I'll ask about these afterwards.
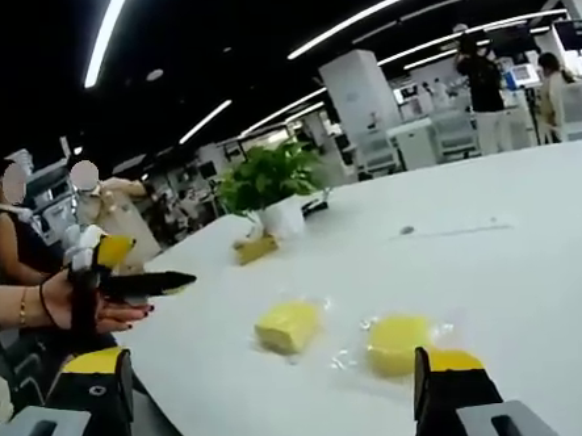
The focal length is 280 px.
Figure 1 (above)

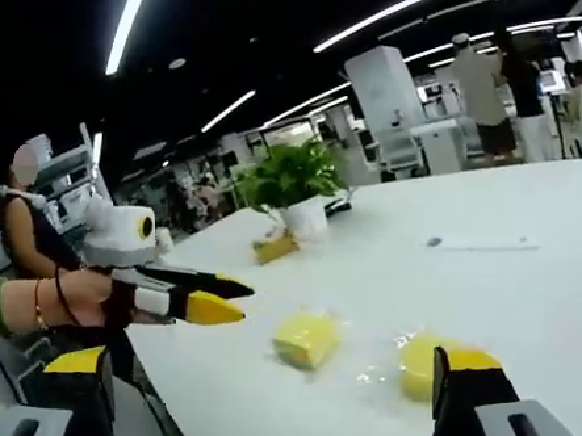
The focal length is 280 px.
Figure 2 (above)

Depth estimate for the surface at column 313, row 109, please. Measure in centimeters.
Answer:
549.3 cm
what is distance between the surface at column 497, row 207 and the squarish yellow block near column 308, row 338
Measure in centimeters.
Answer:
59.5 cm
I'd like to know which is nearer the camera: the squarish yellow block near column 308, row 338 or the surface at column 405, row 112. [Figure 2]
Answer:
the squarish yellow block near column 308, row 338
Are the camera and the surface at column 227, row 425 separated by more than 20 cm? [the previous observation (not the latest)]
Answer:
yes
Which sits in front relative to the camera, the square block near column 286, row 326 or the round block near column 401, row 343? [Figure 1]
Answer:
the round block
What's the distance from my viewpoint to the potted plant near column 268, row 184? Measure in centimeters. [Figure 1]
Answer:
83.7 cm
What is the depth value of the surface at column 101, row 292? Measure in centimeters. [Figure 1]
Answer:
28.1 cm
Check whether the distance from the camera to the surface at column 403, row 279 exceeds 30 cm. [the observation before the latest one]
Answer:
yes
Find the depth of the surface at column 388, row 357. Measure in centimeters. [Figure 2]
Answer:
32.9 cm
